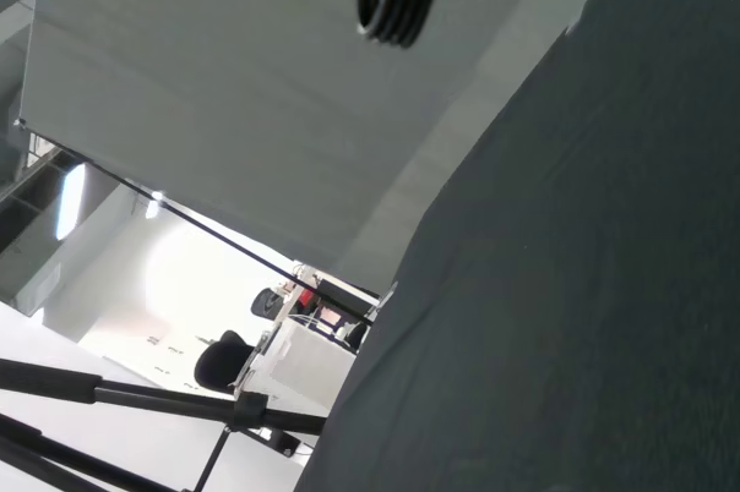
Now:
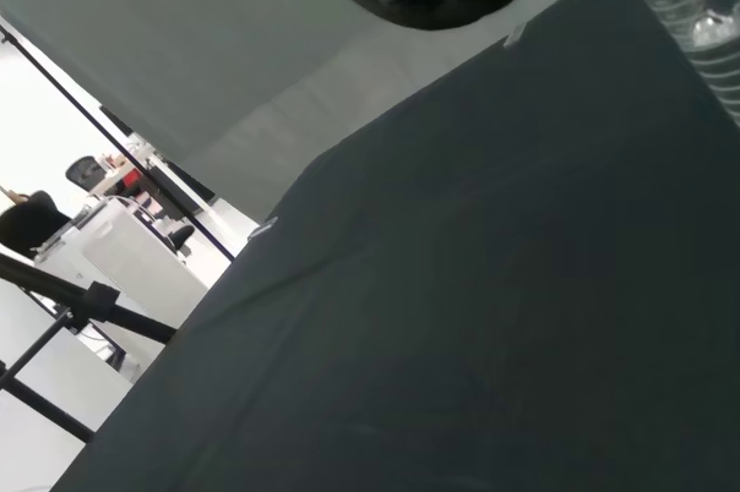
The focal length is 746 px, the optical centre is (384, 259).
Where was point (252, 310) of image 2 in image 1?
[382, 373]
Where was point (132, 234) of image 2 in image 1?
[311, 346]
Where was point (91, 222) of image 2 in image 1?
[271, 345]
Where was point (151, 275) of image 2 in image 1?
[337, 380]
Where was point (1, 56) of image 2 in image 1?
[173, 229]
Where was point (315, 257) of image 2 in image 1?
[427, 302]
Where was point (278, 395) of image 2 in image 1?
[402, 449]
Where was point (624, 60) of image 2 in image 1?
out of view
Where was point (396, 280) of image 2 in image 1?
[491, 295]
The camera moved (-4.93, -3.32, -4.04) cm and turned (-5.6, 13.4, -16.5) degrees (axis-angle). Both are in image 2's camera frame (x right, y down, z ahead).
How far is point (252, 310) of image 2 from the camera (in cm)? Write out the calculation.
In image 1: (382, 373)
Lens distortion: small
With the camera's turn undone = (382, 373) rotated by (5.6, -13.4, 16.5) degrees = (184, 272)
Shift in x = 184 - 252 = -68 px
Pixels from centre = 184 - 384 = -200 px
Depth = (focal length * move right - pixels from centre * move ahead) / shift = (746 * (-4.93) - (-200) * (-4.04)) / (-68) = (-3677.78 - 808) / (-68) = -4485.78 / (-68) = 66.0 cm
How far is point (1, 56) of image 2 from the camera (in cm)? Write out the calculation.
In image 1: (173, 229)
Lens distortion: small
With the camera's turn undone = (173, 229) rotated by (5.6, -13.4, 16.5) degrees = (-4, 57)
Shift in x = -4 - 1 = -5 px, too small to triangulate
Depth: about 741.7 cm
